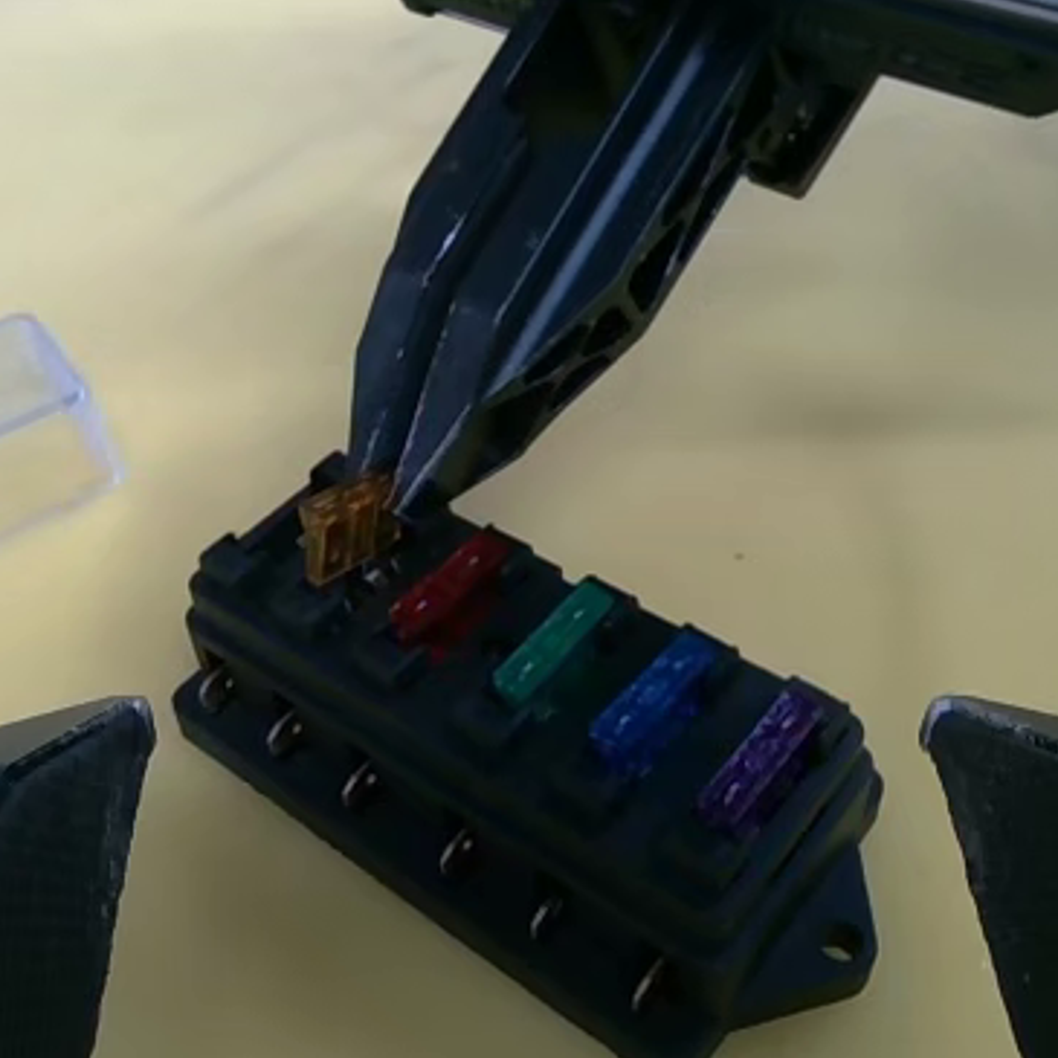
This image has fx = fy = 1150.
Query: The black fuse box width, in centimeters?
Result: 5.2
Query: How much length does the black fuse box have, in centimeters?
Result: 10.6
